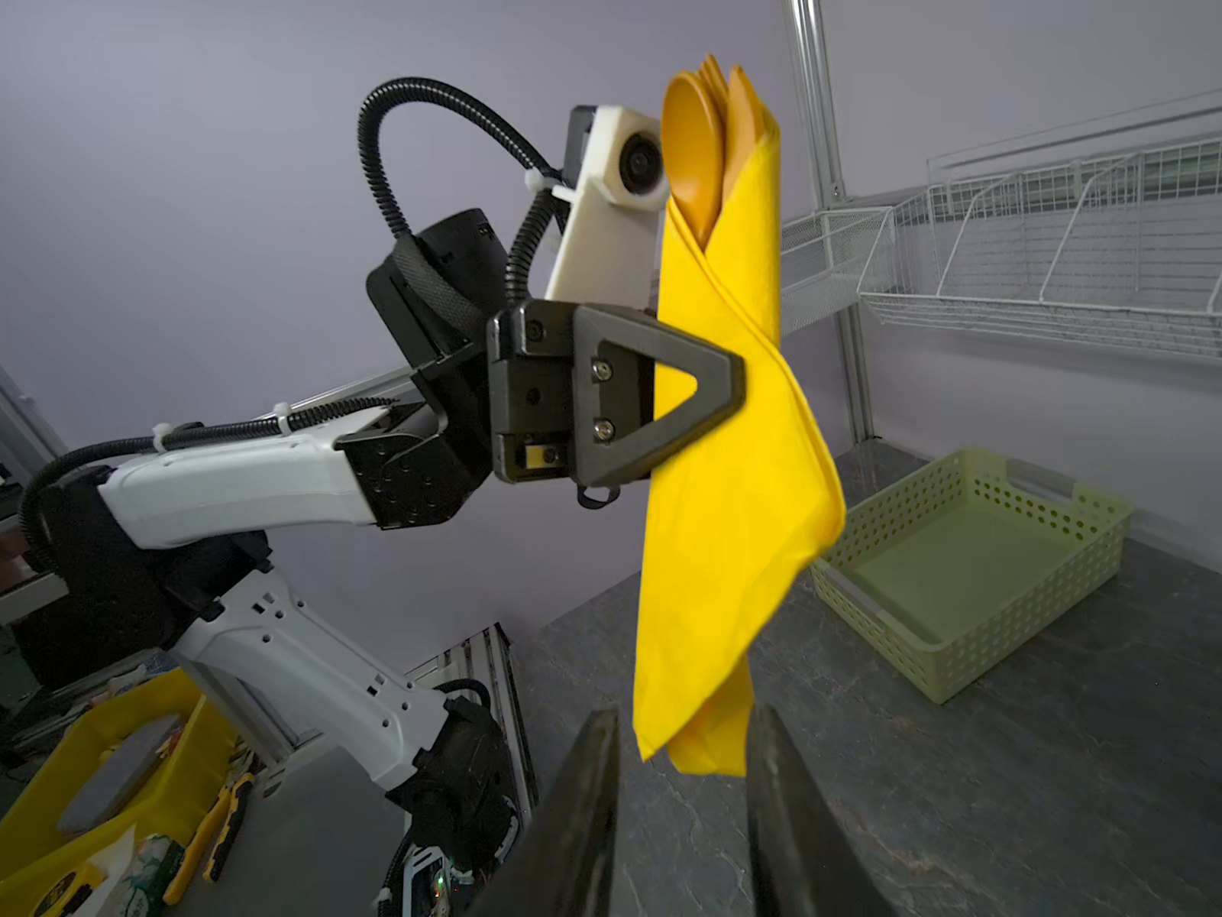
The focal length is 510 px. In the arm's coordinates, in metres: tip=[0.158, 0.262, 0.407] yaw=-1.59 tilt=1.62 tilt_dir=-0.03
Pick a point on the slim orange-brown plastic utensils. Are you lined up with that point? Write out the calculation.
Slim orange-brown plastic utensils: at (693, 135)
Where the gripper would land, going straight down: below the picture
Gap right in the picture ≈ 0.033 m
Gap up in the picture ≈ 0.124 m
Picture right, in the arm's axes = (cos(yaw), sin(yaw)) = (cos(-1.59), sin(-1.59)) = (-0.019, -1.000)
Picture up, in the arm's axes = (-sin(yaw), cos(yaw)) = (1.000, -0.019)
Move = gap right * picture right + gap up * picture up = 0.033 * (-0.019, -1.000) + 0.124 * (1.000, -0.019) = (0.123, -0.035) m
Goal = tip + move = (0.158, 0.262) + (0.123, -0.035) = (0.281, 0.227) m
Distance to move = sqrt(0.123^2 + (-0.035)^2) = 0.128 m
Lined up (within 0.02 m)? 0.128 >= 0.02, so no
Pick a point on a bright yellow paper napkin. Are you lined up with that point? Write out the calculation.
Bright yellow paper napkin: at (731, 490)
Where the gripper would land, going straight down: below the picture
Gap right in the picture ≈ 0.019 m
Gap up in the picture ≈ 0.067 m
Picture right, in the arm's axes = (cos(yaw), sin(yaw)) = (cos(-1.59), sin(-1.59)) = (-0.019, -1.000)
Picture up, in the arm's axes = (-sin(yaw), cos(yaw)) = (1.000, -0.019)
Move = gap right * picture right + gap up * picture up = 0.019 * (-0.019, -1.000) + 0.067 * (1.000, -0.019) = (0.067, -0.020) m
Goal = tip + move = (0.158, 0.262) + (0.067, -0.020) = (0.225, 0.242) m
Distance to move = sqrt(0.067^2 + (-0.020)^2) = 0.070 m
Lined up (within 0.02 m)? 0.070 >= 0.02, so no
